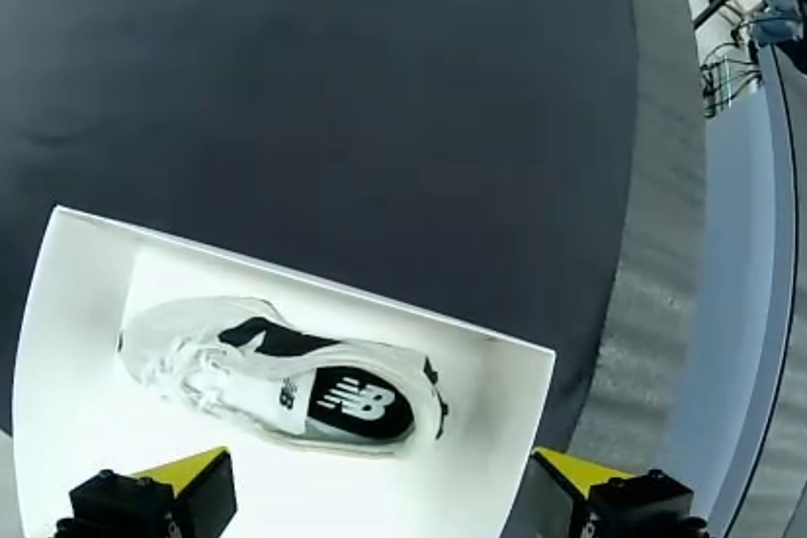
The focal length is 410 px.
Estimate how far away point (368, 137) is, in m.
0.386
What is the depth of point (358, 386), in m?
0.331
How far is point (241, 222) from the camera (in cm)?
38.1
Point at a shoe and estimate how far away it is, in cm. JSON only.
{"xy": [223, 357], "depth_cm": 29.0}
